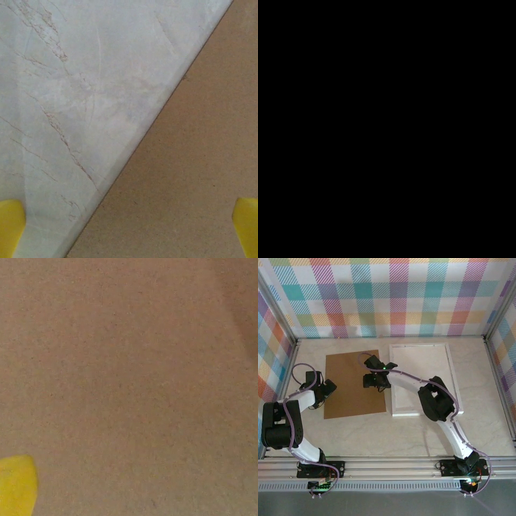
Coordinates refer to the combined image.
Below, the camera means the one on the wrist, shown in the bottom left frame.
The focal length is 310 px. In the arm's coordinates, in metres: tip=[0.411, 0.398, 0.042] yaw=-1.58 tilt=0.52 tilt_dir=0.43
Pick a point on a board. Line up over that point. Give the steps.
Board: pixel (109, 323)
Going straight down, the gripper lands at: (179, 449)
Error right in the image ≈ -0.027 m
Error up in the image ≈ 0.048 m
Image right, in the arm's axes = (cos(yaw), sin(yaw)) = (cos(-1.58), sin(-1.58)) = (-0.009, -1.000)
Image up, in the arm's axes = (-sin(yaw), cos(yaw)) = (1.000, -0.009)
Move = error right · image right + error up · image up = -0.027 · (-0.009, -1.000) + 0.048 · (1.000, -0.009) = (0.048, 0.027) m
Target = tip + move = (0.411, 0.398) + (0.048, 0.027) = (0.459, 0.425) m
Distance to move = √(0.048² + 0.027²) = 0.055 m
Lined up before moving (within 0.02 m)? 0.055 ≥ 0.02, so no
